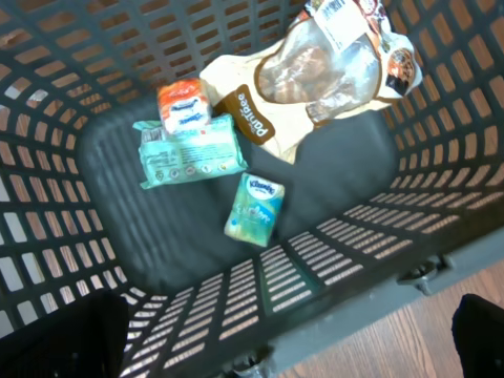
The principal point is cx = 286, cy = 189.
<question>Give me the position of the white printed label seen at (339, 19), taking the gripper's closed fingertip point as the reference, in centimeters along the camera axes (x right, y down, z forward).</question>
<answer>(5.2, -19.6, 22.8)</answer>
